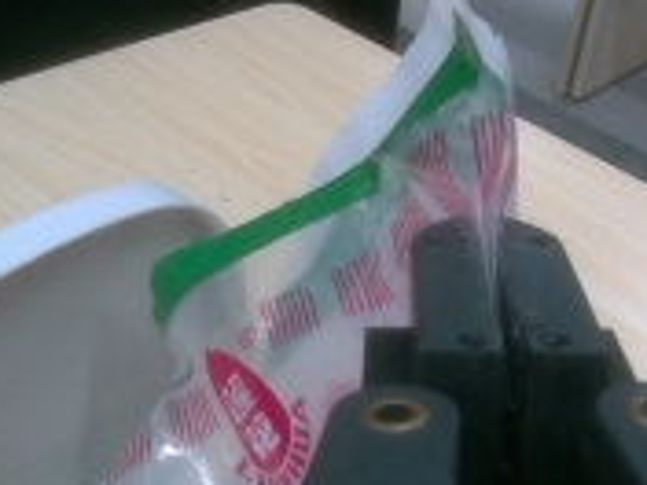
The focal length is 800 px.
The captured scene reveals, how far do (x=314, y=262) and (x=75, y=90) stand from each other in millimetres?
447

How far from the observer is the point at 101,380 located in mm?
175

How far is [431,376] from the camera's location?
7.8 centimetres

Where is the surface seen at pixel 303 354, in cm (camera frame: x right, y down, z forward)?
(-0.3, 1.7, 12.0)

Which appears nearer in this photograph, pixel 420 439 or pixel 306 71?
pixel 420 439

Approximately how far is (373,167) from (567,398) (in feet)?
0.195

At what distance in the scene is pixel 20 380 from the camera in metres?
0.159

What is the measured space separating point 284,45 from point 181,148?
15.0 centimetres

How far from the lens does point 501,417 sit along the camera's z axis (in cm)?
7.9

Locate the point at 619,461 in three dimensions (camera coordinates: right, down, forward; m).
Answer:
(0.024, 0.017, 0.062)

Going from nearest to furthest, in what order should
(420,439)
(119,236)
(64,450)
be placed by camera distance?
(420,439)
(119,236)
(64,450)

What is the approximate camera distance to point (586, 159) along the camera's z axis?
496 mm

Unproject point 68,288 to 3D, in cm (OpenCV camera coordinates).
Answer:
(-4.7, 0.9, 15.6)

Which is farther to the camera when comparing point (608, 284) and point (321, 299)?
point (608, 284)

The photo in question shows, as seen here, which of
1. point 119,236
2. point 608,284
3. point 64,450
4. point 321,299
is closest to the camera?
point 321,299

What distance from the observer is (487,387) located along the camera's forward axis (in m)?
0.077

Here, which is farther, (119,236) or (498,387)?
(119,236)

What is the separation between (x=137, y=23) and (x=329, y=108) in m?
0.724

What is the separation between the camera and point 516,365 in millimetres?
81

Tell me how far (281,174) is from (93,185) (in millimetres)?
103

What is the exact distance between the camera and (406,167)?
0.412ft

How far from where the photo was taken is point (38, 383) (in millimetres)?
163

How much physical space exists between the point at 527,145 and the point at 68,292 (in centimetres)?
40.0
